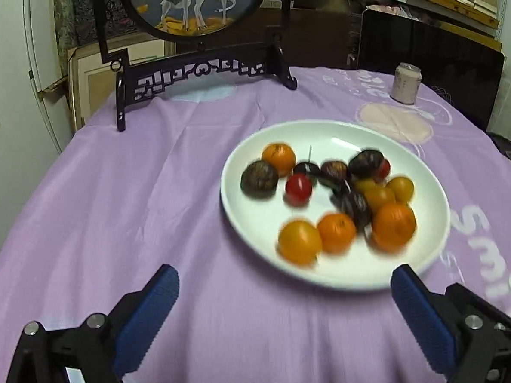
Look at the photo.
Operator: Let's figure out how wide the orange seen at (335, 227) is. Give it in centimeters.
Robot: 3.2 centimeters
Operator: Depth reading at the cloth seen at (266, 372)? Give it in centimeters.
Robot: 16.1 centimeters
